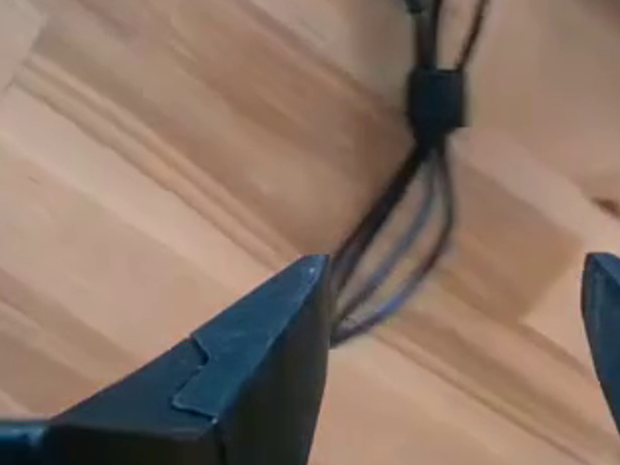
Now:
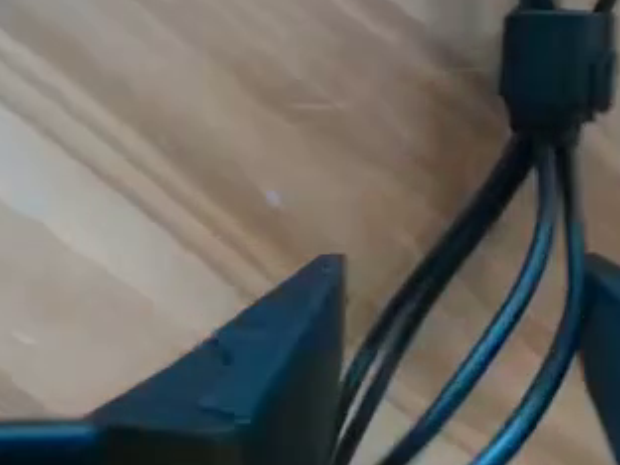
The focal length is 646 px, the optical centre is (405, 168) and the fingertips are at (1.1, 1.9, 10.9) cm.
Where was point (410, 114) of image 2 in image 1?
[346, 128]
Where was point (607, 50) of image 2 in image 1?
[463, 92]
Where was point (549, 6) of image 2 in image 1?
[432, 68]
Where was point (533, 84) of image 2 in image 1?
[426, 114]
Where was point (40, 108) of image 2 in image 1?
[103, 128]
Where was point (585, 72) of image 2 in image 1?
[453, 106]
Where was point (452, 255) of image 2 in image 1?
[373, 212]
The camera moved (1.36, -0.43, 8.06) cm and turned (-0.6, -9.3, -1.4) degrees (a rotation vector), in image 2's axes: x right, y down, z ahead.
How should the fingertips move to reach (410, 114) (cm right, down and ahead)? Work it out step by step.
In image 1: (346, 128)
Lens distortion: small
Without the rotation = (346, 128) rotated by (0.6, 9.3, 1.4) degrees = (452, 121)
Parallax in x = 452 − 410 = 42 px
Pixels from centre = 452 − 405 = 47 px
Depth = (focal length × move right − pixels from centre × move ahead) / parallax = (646 × 1.36 − 47 × 8.06) / 42 = (878.56 − 378.82) / 42 = 499.74 / 42 = 11.9 cm
Right of the camera = (x − centre x) × depth / focal length = (410 − 405) × 11.9 / 646 = 0.1 cm
Down from the camera = (y − centre y) × depth / focal length = (114 − 168) × 11.9 / 646 = -1.0 cm
From the fingertips = (right, down, depth) − fingertips = (0.1, -1.0, 11.9) − (1.1, 1.9, 10.9) = (-1.0, -2.9, 1.0) cm
Between the fingers? no
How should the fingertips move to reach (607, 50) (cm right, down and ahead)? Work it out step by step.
In image 1: (463, 92)
Lens distortion: small
Without the rotation = (463, 92) rotated by (0.6, 9.3, 1.4) degrees = (573, 86)
Parallax in y = 86 − 50 = 36 px
Pixels from centre = 86 − 168 = -82 px
Depth = (focal length × move down − pixels from centre × move ahead) / parallax = (646 × (-0.43) − (-82) × 8.06) / 36 = (-277.78 − (-660.92)) / 36 = 383.14 / 36 = 10.6 cm
Right of the camera = (x − centre x) × depth / focal length = (607 − 405) × 10.6 / 646 = 3.3 cm
Down from the camera = (y − centre y) × depth / focal length = (50 − 168) × 10.6 / 646 = -1.9 cm
From the fingertips = (right, down, depth) − fingertips = (3.3, -1.9, 10.6) − (1.1, 1.9, 10.9) = (2.2, -3.8, -0.3) cm
Between the fingers? no
